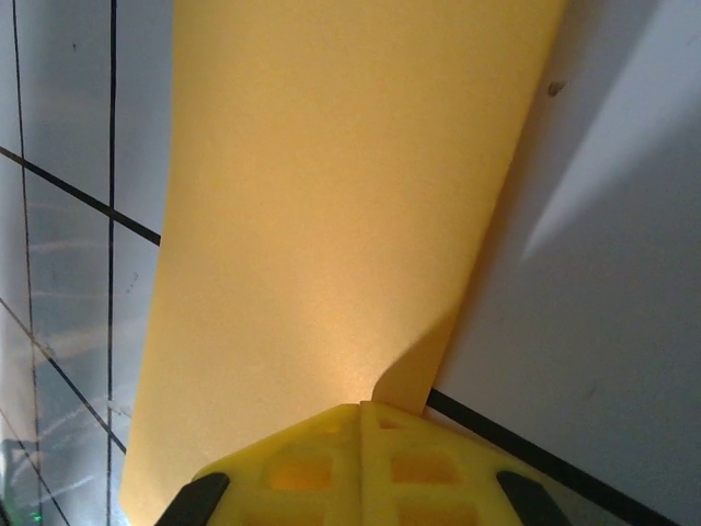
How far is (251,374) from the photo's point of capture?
11.8 cm

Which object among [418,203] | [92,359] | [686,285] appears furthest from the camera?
[92,359]

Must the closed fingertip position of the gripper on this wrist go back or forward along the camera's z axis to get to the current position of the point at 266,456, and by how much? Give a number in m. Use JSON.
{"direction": "back", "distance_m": 0.024}

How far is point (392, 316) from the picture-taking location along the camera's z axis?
8.6 centimetres

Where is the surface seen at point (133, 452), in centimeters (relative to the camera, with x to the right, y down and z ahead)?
(-8.8, 7.5, 17.4)

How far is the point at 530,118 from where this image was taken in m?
0.07

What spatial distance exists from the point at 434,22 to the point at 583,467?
77 millimetres

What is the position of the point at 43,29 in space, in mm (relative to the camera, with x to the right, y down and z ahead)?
(-127, -99, 178)

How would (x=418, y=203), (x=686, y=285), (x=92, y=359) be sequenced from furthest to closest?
1. (x=92, y=359)
2. (x=418, y=203)
3. (x=686, y=285)

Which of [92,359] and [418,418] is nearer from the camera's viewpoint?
[418,418]

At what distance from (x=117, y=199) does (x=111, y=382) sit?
8.0 cm

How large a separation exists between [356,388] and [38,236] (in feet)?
0.67

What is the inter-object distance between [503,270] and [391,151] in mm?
30

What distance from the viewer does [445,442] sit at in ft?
0.23

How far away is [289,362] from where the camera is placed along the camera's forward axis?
0.350ft

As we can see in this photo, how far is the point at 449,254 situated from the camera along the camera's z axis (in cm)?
7.7

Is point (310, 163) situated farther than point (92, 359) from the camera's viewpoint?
No

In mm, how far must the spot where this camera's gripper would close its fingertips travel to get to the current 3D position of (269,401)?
31

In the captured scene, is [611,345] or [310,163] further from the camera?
[310,163]

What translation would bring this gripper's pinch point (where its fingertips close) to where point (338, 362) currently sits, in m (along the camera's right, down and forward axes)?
(-0.005, -0.013, 0.003)

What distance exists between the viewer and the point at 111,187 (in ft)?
0.52

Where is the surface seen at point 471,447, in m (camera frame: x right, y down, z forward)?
(0.020, 0.029, 0.070)

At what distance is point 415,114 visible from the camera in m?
0.08

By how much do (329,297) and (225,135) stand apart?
0.169 ft

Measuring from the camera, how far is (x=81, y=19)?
6.12 inches

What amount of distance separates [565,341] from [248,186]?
7.9 cm

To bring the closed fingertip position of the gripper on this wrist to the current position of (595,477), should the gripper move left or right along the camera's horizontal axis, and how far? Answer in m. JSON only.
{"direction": "right", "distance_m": 0.036}
